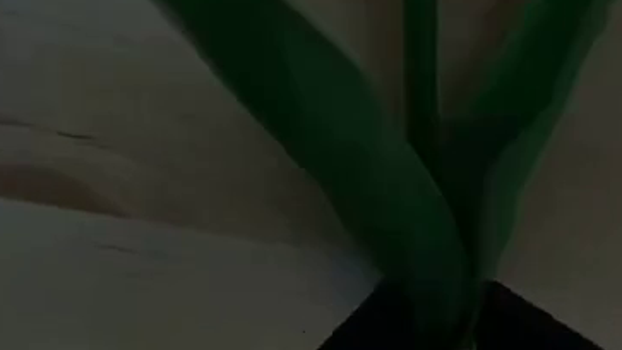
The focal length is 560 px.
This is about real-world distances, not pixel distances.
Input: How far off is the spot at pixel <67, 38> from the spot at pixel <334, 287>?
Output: 2.5 in.
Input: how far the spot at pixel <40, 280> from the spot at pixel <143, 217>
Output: 1.1 in.
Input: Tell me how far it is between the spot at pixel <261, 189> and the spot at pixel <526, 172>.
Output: 1.9 in.
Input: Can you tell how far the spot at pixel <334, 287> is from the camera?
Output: 4.4 in.
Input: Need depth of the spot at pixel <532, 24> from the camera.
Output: 3.3 in.
